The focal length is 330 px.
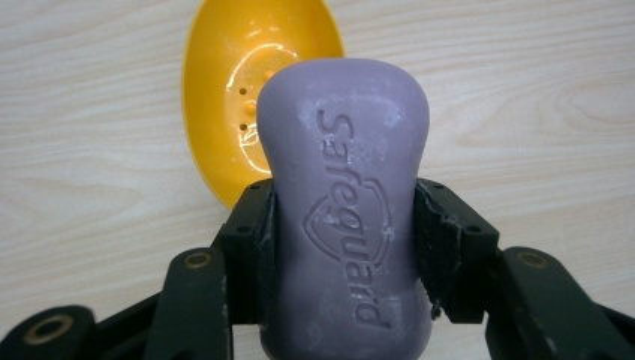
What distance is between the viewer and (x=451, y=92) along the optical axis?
0.215 m

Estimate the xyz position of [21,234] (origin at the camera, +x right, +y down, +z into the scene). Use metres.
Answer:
(-0.168, 0.032, 0.184)

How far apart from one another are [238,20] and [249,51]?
0.016 m

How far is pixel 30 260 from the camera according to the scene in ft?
0.598

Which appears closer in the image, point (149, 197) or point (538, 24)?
point (149, 197)

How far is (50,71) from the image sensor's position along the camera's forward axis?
0.650ft

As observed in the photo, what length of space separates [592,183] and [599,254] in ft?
0.151

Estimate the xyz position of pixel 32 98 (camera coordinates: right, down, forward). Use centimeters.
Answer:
(-17.2, -4.9, 19.5)

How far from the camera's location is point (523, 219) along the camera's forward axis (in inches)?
8.15

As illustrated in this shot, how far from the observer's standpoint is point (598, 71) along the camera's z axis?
226mm

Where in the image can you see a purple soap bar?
(345, 203)

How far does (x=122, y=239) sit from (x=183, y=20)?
0.467ft

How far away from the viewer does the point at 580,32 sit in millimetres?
229

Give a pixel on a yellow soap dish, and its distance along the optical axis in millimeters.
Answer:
(225,96), 174 millimeters

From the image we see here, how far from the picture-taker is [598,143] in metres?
0.219

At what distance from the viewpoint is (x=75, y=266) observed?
0.603 ft

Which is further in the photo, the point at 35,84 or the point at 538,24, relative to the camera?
the point at 538,24

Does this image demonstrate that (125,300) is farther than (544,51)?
No

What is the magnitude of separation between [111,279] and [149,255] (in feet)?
0.079
